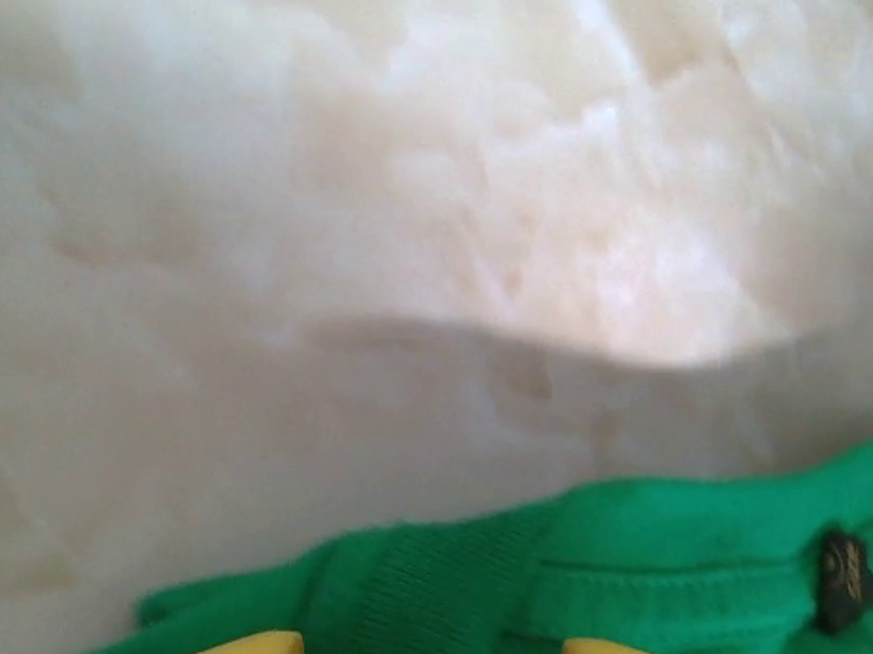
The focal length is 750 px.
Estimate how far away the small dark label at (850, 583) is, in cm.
13.2
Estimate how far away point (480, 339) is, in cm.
13.4
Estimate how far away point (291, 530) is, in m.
0.115
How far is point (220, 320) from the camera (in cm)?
11.0
